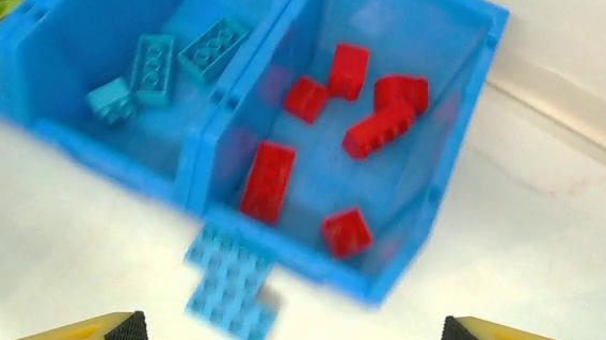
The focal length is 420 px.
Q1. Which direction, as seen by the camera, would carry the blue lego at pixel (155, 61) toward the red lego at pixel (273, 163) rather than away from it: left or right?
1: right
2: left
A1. 1

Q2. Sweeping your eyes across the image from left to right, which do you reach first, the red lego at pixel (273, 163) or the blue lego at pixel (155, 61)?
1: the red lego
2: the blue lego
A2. 2

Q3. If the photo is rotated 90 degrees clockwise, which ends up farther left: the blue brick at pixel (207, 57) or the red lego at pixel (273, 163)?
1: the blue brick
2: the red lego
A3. 2

